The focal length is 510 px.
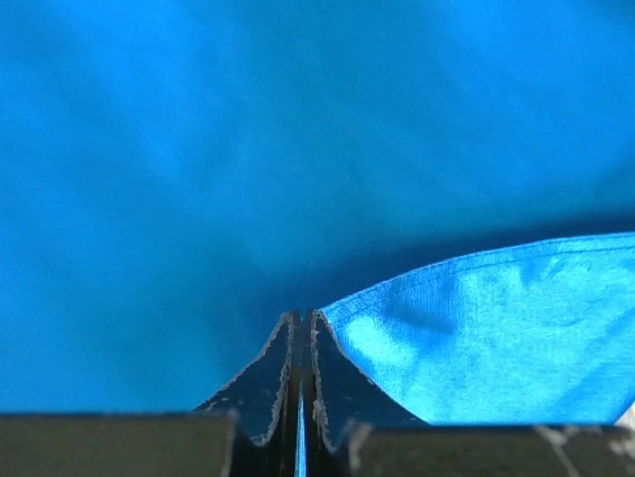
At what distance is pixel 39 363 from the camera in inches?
7.02

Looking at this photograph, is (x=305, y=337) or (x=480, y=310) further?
(x=480, y=310)

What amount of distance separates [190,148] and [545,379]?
0.164 m

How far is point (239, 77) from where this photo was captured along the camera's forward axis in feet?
0.574

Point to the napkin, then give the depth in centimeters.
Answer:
(277, 116), 17.9 centimeters

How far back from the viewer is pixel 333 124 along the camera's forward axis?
18.3cm

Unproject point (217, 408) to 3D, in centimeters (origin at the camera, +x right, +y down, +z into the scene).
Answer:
(-1.5, 2.6, 7.8)

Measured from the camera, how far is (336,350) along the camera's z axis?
109mm

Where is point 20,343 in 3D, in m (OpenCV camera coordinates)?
(-0.105, 0.037, 0.176)

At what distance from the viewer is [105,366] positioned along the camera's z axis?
0.599ft

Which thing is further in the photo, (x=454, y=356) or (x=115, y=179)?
(x=454, y=356)

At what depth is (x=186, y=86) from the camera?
173 millimetres

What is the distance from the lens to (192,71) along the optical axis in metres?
0.172

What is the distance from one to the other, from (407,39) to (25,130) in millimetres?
132

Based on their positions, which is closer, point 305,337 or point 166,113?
point 305,337

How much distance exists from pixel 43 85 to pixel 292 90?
0.265ft

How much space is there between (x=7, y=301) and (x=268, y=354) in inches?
4.61

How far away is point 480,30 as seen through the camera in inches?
7.34
